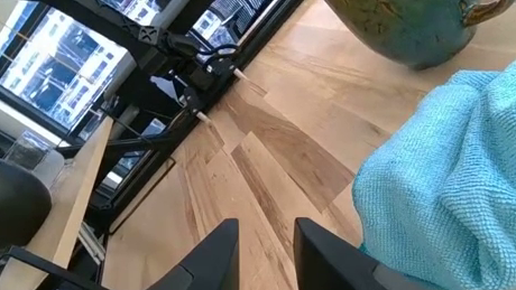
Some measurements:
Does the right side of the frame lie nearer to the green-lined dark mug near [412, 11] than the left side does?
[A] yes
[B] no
A

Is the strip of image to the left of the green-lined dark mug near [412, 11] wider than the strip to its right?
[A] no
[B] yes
B

